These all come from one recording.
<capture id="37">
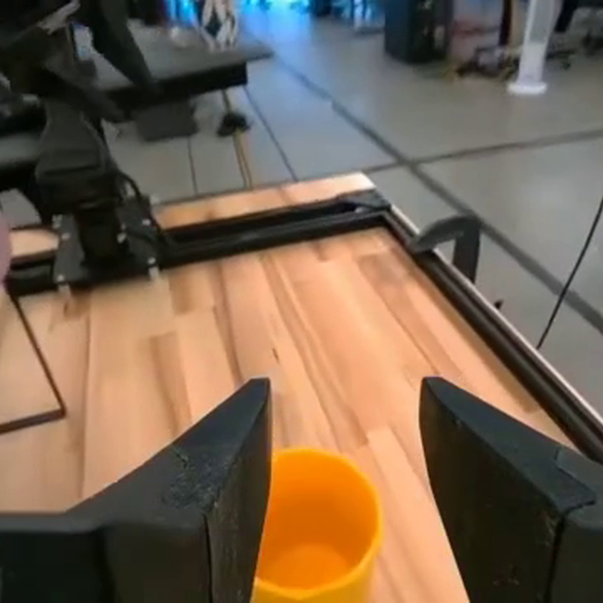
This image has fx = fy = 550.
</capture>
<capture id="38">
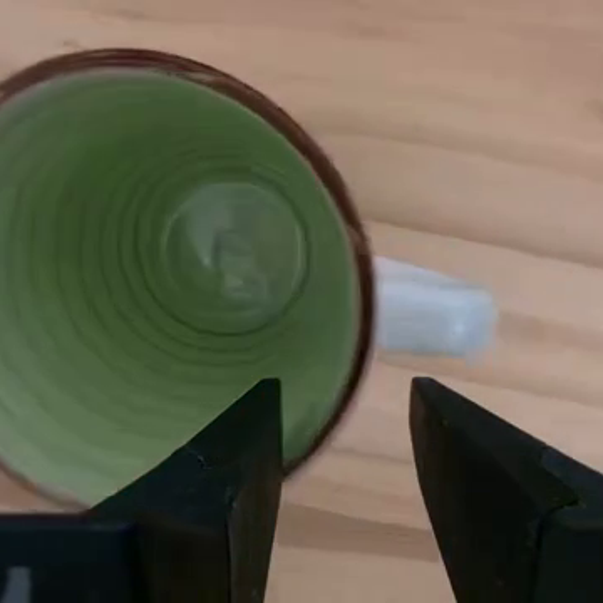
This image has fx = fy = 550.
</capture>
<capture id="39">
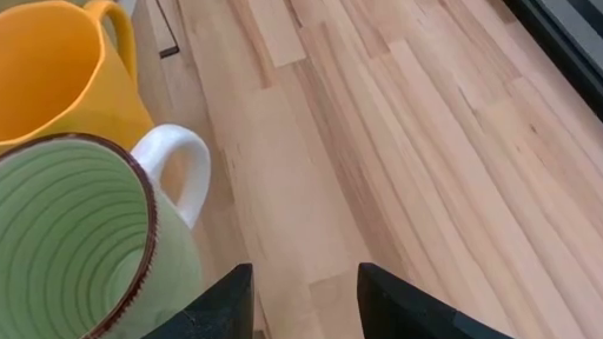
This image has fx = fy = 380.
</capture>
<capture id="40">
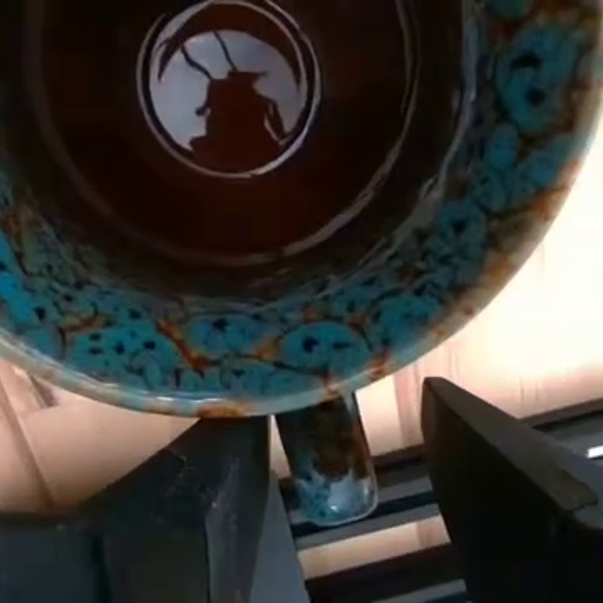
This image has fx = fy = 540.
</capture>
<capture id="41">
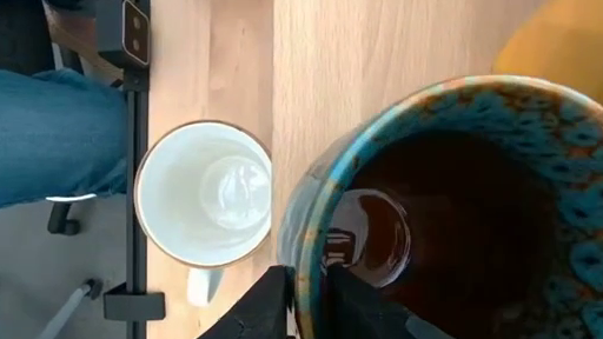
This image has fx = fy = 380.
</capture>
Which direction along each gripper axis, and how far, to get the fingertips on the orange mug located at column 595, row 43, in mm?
Expressed in the hand's own frame, the displacement to the orange mug located at column 595, row 43 is 93 mm to the right, 64 mm up and 38 mm forward.
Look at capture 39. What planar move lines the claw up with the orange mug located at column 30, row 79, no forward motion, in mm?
To aim the arm at the orange mug located at column 30, row 79, jog it 148 mm to the left and 51 mm up.
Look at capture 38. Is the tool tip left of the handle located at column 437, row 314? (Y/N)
Y
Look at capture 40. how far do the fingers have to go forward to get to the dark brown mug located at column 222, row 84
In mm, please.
The approach-axis offset between the TCP and the dark brown mug located at column 222, row 84 is 75 mm.
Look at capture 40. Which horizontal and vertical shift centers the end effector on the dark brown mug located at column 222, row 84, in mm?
In the wrist camera view, aligning the jaws with the dark brown mug located at column 222, row 84 takes a move of 34 mm to the left and 60 mm up.
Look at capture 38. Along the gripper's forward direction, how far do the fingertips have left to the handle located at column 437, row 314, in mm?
Ignoring sideways offset, the handle located at column 437, row 314 is ahead of the fingertips along the approach axis by 102 mm.
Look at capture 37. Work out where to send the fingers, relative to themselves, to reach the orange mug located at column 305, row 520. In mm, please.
Measured from the fingertips in the gripper frame, the orange mug located at column 305, row 520 lies 8 mm to the left, 194 mm down and 181 mm forward.
